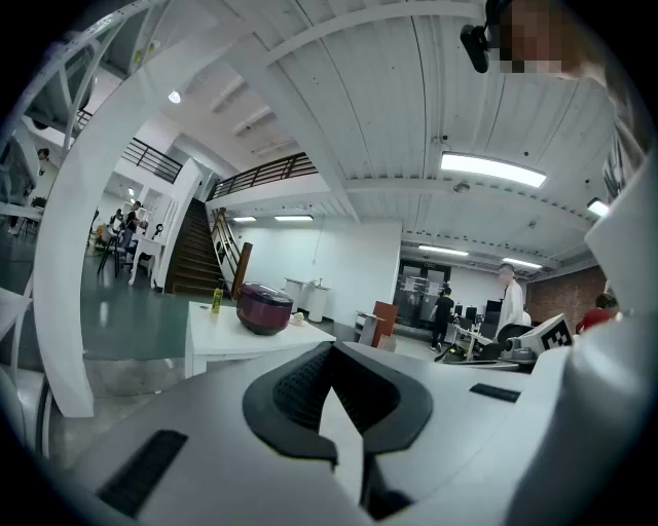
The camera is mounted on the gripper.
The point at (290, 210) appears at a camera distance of 4.11 meters.
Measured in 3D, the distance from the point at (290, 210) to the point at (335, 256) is 1.86 meters.
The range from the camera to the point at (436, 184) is 1.80 meters.
